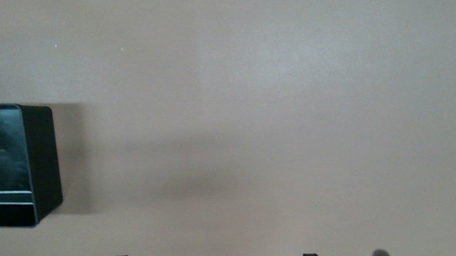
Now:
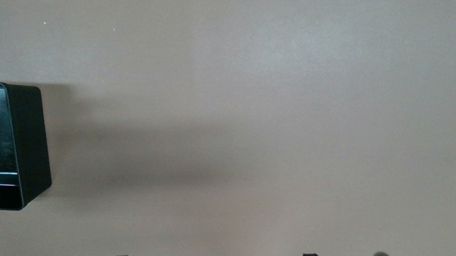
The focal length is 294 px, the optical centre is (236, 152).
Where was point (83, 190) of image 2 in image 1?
[94, 206]
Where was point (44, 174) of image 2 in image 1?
[55, 192]
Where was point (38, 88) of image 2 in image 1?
[49, 108]
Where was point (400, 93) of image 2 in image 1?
[402, 100]
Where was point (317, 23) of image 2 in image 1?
[317, 36]
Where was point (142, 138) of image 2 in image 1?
[150, 153]
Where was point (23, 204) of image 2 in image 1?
[37, 221]
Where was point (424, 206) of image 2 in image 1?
[432, 210]
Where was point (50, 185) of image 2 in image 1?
[61, 202]
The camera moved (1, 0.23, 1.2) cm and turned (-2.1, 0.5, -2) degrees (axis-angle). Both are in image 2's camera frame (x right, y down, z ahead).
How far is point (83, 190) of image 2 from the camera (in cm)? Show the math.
Same point in image 1: (94, 206)
Lens distortion: small
Without the rotation = (94, 206) rotated by (2.1, -0.5, 2) degrees = (90, 190)
Parallax in x = 90 - 83 = 7 px, too small to triangulate
Depth ≈ 65.5 cm
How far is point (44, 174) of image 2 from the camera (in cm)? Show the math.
Same point in image 1: (55, 192)
Lens distortion: small
Without the rotation = (55, 192) rotated by (2.1, -0.5, 2) degrees = (51, 175)
Parallax in x = 51 - 44 = 7 px, too small to triangulate
Depth ≈ 61.3 cm
